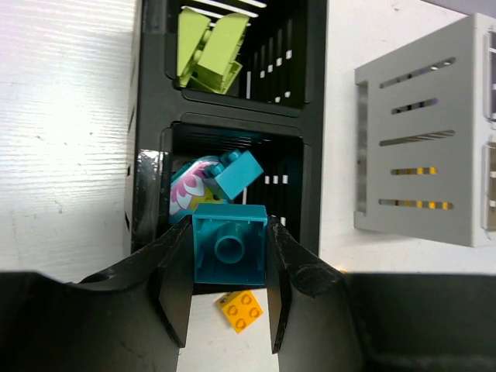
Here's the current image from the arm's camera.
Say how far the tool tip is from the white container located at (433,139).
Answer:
8.7 inches
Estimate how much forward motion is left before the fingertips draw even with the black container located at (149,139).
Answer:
1.0 inches
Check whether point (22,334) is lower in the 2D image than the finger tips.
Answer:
yes
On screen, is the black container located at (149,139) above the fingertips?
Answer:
yes
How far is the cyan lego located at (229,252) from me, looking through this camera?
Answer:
5.3 inches
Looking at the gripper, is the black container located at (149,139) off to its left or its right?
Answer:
left
